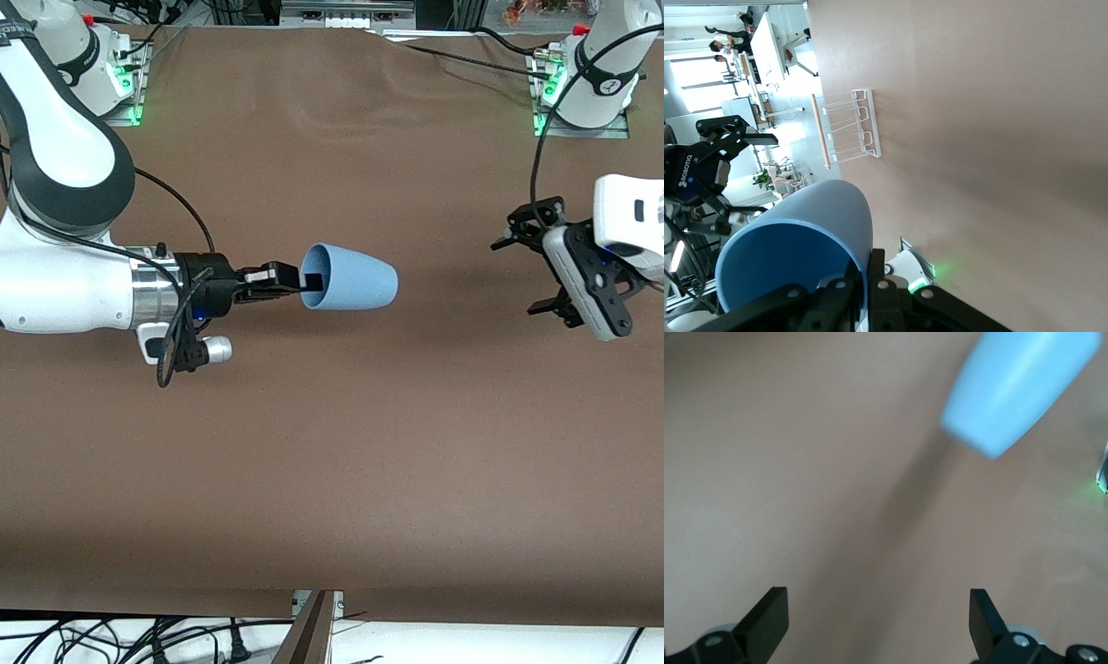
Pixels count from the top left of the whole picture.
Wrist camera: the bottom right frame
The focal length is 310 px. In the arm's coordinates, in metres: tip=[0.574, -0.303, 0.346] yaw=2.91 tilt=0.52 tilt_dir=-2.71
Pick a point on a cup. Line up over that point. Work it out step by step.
Cup: pixel (1021, 367)
Spot straight below the gripper: (801, 565)
Gap right in the picture: about 0.100 m
Gap up in the picture: about 0.149 m
Picture right, in the arm's axes = (cos(yaw), sin(yaw)) = (cos(2.91), sin(2.91)) = (-0.973, 0.230)
Picture up, in the arm's axes = (-sin(yaw), cos(yaw)) = (-0.230, -0.973)
Move = gap right * picture right + gap up * picture up = 0.100 * (-0.973, 0.230) + 0.149 * (-0.230, -0.973) = (-0.132, -0.122) m
New position = tip + move = (0.574, -0.303) + (-0.132, -0.122) = (0.442, -0.425) m
Distance to move = sqrt((-0.132)^2 + (-0.122)^2) = 0.180 m
Lined up before moving (within 0.02 m)? 0.180 >= 0.02, so no
